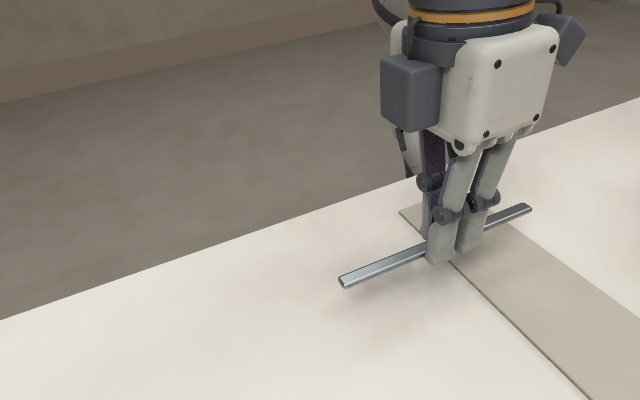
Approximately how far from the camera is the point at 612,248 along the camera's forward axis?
0.330 meters

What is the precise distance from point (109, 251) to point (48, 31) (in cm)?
425.6

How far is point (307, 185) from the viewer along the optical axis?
73.31 inches

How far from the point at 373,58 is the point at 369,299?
3365 millimetres

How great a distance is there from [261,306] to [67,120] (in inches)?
130.51

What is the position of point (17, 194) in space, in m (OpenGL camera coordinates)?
(-1.669, 0.030, -2.096)

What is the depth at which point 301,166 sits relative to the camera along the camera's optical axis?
6.604 ft

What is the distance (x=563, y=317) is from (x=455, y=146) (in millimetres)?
169

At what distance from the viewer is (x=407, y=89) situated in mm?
198

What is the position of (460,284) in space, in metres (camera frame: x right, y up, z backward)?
(0.117, -0.070, -0.317)

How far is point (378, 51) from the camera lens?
3.525 meters

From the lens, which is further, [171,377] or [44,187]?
[44,187]

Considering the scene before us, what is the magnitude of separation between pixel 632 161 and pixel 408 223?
0.903 ft

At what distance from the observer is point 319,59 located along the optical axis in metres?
3.520

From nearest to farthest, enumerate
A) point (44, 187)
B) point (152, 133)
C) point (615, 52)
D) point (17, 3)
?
point (44, 187) → point (152, 133) → point (615, 52) → point (17, 3)

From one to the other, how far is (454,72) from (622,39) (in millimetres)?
3939

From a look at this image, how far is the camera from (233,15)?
5142 mm

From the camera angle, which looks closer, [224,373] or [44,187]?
[224,373]

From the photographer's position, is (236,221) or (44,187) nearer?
(236,221)

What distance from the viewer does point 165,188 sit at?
1.981 m

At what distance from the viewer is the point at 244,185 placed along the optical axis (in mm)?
1923

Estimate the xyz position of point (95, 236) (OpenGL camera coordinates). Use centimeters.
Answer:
(-101.3, -16.5, -171.4)

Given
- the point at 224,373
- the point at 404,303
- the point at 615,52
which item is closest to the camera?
the point at 224,373
